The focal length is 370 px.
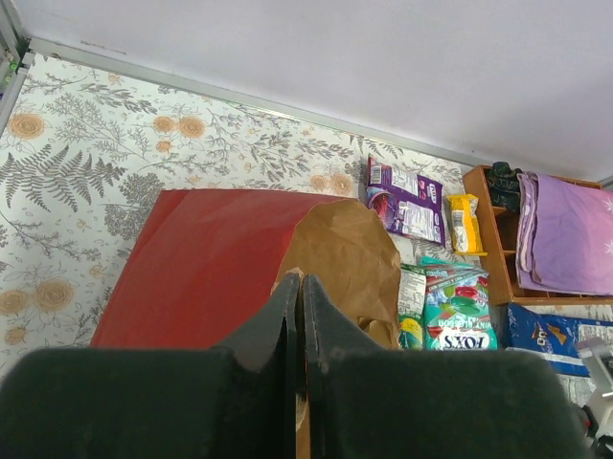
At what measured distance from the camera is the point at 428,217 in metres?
0.652

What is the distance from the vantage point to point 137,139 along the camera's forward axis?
54.4 centimetres

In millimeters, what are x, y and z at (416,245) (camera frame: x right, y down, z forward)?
(187, 18, 648)

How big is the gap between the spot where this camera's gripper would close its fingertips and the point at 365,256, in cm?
16.1

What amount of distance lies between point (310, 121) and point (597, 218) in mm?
573

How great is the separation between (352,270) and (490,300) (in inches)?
18.21

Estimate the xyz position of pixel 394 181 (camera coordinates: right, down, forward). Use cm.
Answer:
(14.7, -9.3, 64.4)

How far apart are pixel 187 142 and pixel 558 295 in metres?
0.697

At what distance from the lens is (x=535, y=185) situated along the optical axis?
2.153ft

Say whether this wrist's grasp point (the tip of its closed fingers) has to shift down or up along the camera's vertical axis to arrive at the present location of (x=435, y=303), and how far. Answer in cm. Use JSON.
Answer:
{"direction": "down", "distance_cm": 9.2}

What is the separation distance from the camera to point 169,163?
0.548 metres

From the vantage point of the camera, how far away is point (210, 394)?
32 millimetres

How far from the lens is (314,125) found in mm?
664

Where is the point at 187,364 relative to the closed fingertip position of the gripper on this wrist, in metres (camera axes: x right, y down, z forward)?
(-0.007, -0.007, -0.116)

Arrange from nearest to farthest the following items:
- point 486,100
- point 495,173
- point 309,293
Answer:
point 309,293, point 486,100, point 495,173

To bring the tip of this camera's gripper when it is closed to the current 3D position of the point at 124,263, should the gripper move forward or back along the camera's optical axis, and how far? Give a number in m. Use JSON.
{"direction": "forward", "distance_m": 0.332}

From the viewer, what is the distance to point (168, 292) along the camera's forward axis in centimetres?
25.7

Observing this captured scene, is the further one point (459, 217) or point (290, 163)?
point (459, 217)

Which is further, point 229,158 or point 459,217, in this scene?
point 459,217

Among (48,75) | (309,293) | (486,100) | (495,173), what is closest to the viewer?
(309,293)

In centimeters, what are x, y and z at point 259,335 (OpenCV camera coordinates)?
(-1.1, 2.3, 8.6)

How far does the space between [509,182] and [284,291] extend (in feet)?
2.241

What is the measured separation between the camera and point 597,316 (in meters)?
0.734

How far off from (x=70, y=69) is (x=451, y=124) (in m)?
0.642

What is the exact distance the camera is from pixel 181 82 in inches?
23.59

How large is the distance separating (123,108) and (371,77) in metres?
0.386
